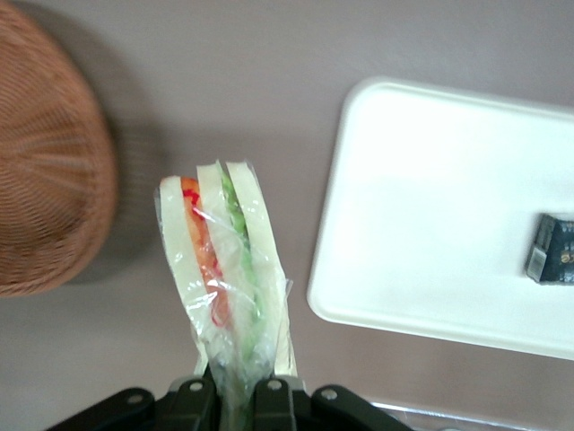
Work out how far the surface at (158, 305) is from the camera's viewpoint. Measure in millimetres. 424 mm
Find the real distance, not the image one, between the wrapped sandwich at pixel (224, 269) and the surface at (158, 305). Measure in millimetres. 317 mm
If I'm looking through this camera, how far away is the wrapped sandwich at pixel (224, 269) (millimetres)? 148 mm
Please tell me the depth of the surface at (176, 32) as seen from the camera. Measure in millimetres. 328 mm
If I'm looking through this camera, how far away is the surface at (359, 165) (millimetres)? 357 mm
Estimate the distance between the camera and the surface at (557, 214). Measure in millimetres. 362 mm
